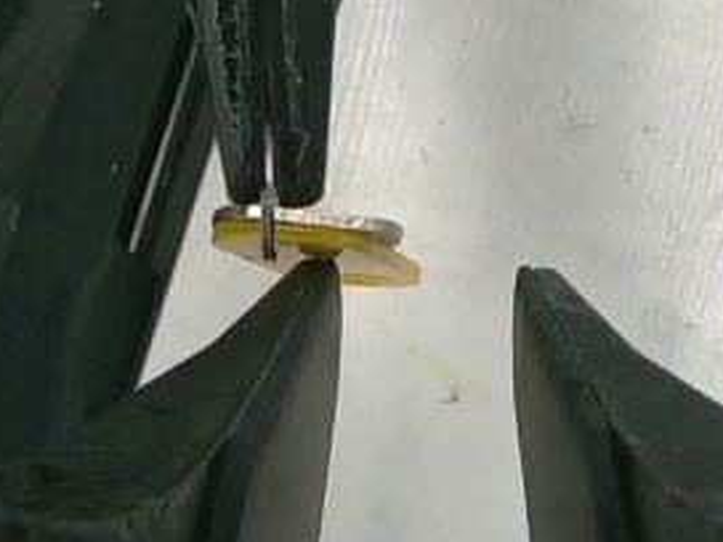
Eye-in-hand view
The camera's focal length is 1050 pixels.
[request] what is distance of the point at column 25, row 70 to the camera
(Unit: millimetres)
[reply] Roughly 394 millimetres from the viewpoint.
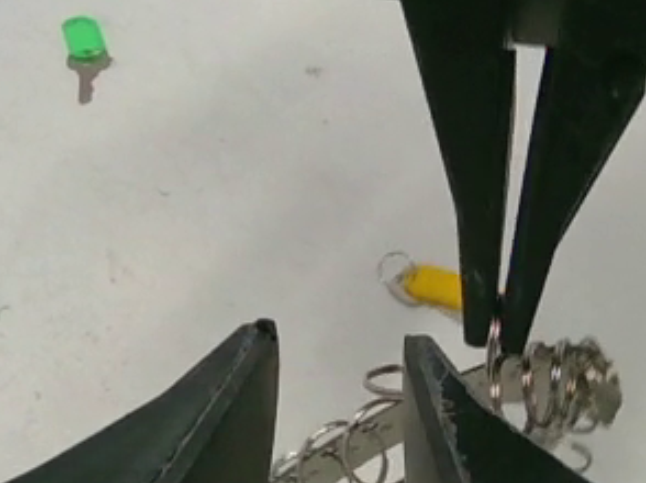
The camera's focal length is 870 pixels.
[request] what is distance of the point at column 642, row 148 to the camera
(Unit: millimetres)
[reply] Roughly 538 millimetres from the viewpoint.
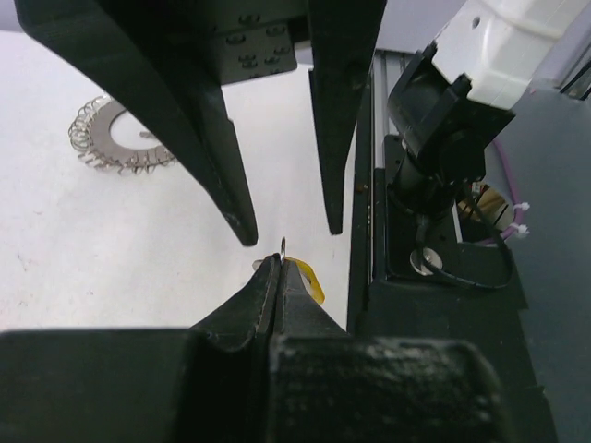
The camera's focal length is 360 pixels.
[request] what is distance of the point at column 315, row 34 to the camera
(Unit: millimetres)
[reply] Roughly 100 millimetres from the viewpoint.
